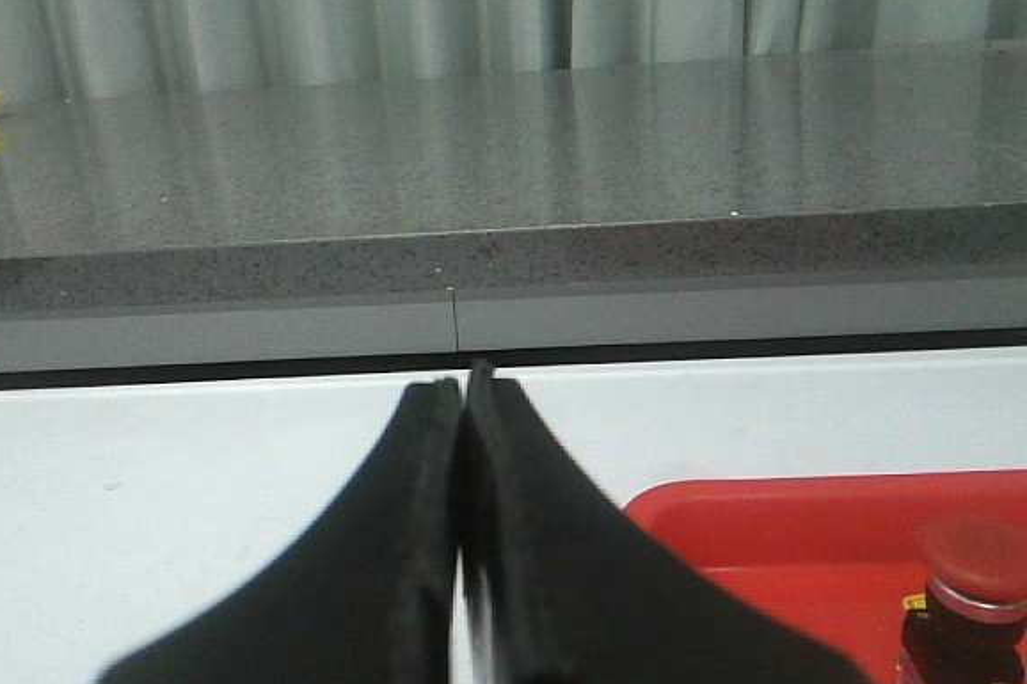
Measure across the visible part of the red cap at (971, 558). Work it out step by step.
True size ≈ 3.3 cm
Edge pixels: (971, 514), (971, 617)
Size in the image = 617 - 514 = 103 px
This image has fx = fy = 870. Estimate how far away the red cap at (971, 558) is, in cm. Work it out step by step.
Distance from the camera = focal length × true size / size in the image = 870 × 3.3 / 103 = 27.9 cm
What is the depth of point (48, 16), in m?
1.162
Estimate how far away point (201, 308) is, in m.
0.573
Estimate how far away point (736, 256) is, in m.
0.534
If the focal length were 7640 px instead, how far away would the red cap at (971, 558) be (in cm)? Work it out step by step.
Distance from the camera = focal length × true size / size in the image = 7640 × 3.3 / 103 = 244.8 cm
